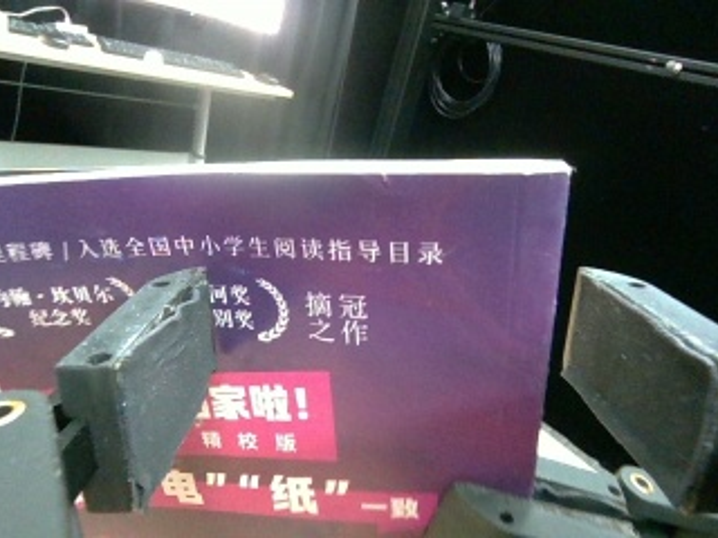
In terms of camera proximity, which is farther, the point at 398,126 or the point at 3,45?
the point at 398,126

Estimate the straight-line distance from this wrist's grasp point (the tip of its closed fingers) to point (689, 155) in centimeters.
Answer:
122.1

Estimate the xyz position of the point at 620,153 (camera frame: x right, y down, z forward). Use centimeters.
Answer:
(62.1, -27.5, 117.2)

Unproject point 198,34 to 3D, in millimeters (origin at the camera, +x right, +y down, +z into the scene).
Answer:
(-610, -890, 1823)

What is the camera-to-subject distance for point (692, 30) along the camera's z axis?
3.456 feet

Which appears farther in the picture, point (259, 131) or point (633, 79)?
point (259, 131)

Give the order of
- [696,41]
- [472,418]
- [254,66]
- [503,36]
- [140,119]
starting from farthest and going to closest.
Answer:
[254,66], [140,119], [503,36], [696,41], [472,418]

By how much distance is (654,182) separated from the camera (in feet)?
3.69

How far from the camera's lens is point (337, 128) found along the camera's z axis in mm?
1527

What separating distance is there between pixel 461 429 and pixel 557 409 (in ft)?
4.57

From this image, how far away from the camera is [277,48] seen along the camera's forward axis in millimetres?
2070

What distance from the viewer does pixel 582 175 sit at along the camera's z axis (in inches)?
48.90

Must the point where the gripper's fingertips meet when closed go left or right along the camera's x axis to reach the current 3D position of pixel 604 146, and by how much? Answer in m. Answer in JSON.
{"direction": "right", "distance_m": 0.589}

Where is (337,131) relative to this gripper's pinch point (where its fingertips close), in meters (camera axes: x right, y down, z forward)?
(-0.074, -0.441, 1.416)

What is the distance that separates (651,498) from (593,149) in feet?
4.13

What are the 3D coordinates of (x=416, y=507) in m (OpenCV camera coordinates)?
(0.012, 0.051, 0.105)

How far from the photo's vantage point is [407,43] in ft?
4.77

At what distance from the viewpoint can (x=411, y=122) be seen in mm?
1562

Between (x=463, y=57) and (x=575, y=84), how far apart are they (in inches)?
14.44

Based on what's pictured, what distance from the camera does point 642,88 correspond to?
112.8 centimetres

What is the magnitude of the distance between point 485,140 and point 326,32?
1068 millimetres

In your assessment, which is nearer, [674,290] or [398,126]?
[674,290]

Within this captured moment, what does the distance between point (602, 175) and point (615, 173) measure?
0.03 m

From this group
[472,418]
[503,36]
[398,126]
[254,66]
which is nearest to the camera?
[472,418]

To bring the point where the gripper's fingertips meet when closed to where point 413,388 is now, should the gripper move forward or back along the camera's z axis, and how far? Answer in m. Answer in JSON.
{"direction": "back", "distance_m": 0.019}

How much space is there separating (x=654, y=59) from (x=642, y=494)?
1200 millimetres

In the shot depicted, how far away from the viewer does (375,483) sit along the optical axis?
0.345 ft
